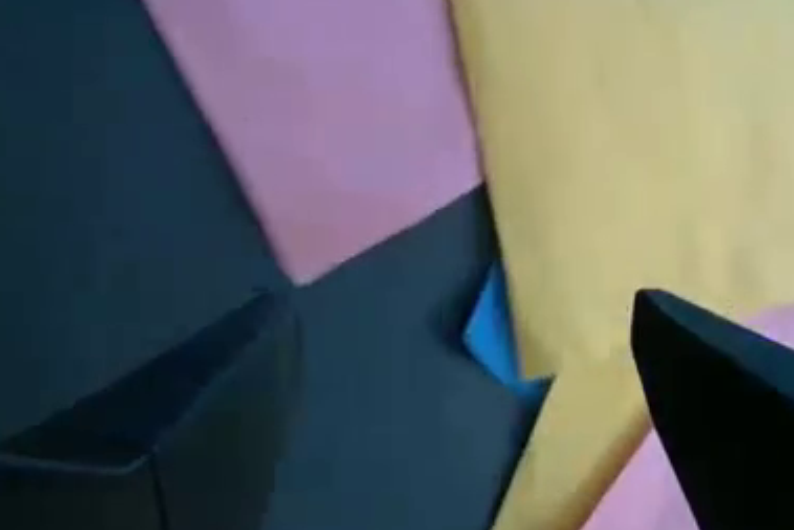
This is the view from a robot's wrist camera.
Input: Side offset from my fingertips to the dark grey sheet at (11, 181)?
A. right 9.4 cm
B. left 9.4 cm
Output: B. left 9.4 cm
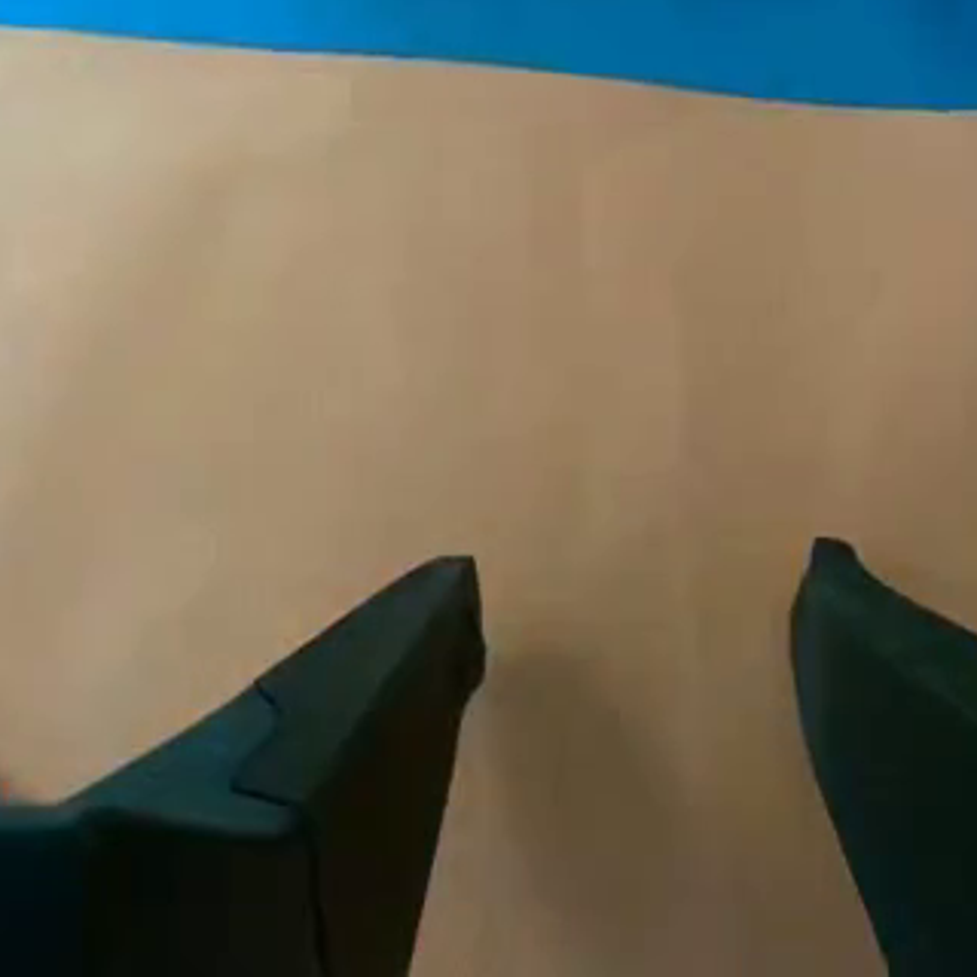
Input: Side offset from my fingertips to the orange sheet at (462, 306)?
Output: left 1.9 cm
